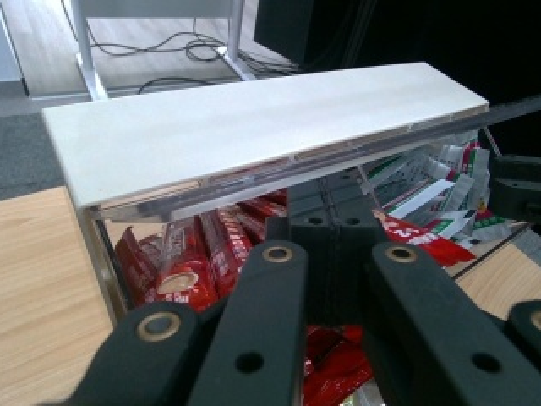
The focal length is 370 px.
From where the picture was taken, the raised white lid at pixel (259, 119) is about 18.3 cm away.
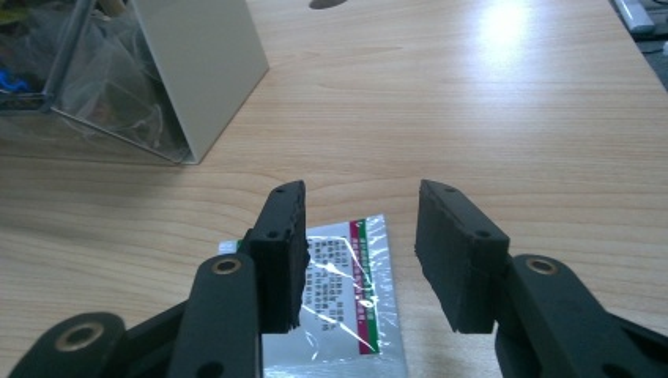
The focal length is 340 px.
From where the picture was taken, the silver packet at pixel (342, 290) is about 14.3 cm away.
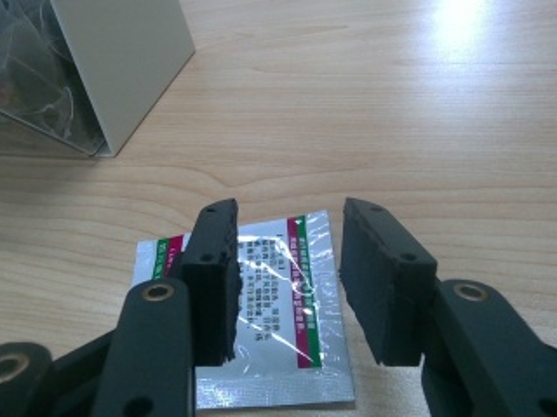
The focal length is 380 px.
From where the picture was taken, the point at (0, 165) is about 23.8 cm away.
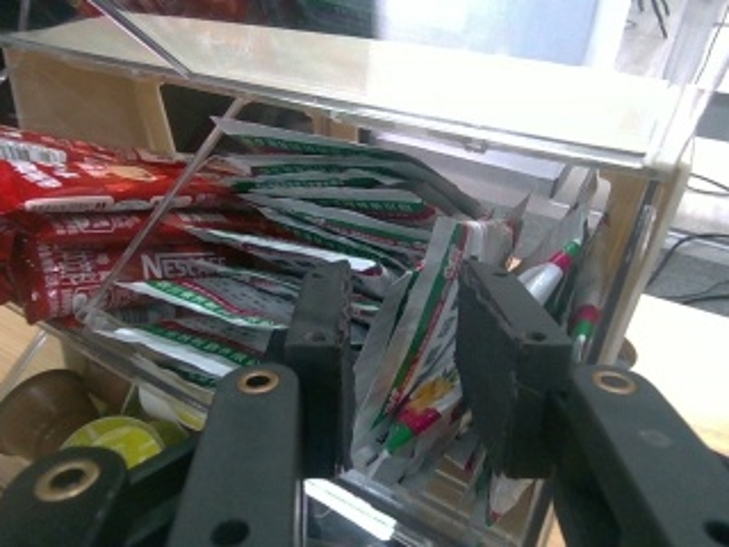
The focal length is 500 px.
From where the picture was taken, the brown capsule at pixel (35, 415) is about 26.2 cm away.
